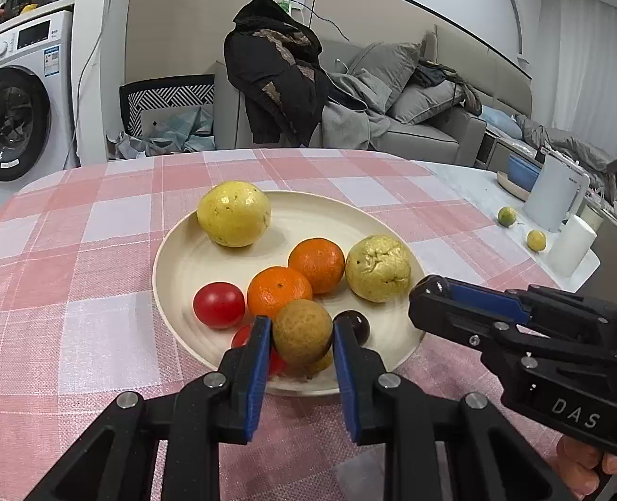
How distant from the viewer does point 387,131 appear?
43.02 inches

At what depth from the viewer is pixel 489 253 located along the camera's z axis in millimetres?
304

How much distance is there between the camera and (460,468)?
0.177 ft

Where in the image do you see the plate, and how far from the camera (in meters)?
(178, 261), 0.196 meters

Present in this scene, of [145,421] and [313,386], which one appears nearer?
[145,421]

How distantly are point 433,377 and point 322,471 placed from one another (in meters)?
0.097

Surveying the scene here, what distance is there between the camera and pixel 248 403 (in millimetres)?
75

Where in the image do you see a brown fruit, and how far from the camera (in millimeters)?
(303,332), 112 millimeters

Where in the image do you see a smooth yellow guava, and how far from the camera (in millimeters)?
(234, 214), 197 millimeters

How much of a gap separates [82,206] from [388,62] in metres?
1.389

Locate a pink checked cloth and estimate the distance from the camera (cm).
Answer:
(74, 284), 16.9 cm

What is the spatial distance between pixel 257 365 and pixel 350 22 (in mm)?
1878

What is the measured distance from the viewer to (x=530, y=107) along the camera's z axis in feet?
7.650

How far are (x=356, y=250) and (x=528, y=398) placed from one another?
5.58 inches

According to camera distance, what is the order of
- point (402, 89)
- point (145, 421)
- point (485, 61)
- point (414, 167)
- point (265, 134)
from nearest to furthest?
1. point (145, 421)
2. point (414, 167)
3. point (265, 134)
4. point (402, 89)
5. point (485, 61)

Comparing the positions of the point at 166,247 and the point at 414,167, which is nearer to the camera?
the point at 166,247

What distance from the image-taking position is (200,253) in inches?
8.44

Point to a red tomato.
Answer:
[219,304]

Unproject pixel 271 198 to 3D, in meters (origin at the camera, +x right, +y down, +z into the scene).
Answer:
(-0.033, -0.048, 0.262)

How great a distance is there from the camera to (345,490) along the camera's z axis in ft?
0.352

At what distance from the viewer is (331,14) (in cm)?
125.1

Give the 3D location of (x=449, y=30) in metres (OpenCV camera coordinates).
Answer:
(1.078, -1.652, 1.509)
